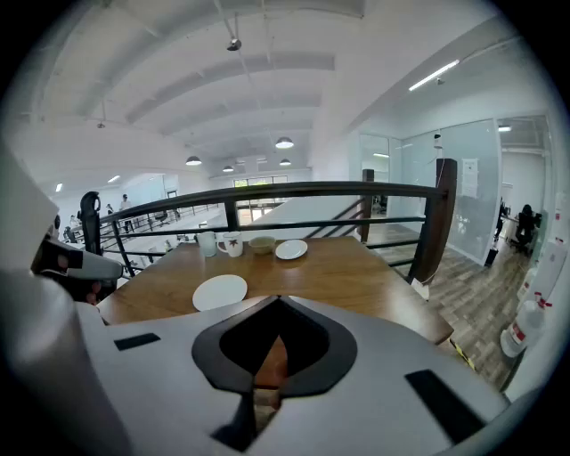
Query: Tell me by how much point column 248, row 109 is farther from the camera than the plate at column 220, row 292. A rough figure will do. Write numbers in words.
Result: two hundred twenty-eight centimetres
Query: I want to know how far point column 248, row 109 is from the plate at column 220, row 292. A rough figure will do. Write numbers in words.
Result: three hundred ninety-six centimetres
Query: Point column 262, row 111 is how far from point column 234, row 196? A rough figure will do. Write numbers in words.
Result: three hundred fifty-two centimetres
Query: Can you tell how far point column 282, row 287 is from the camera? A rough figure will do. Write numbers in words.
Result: thirty-seven centimetres
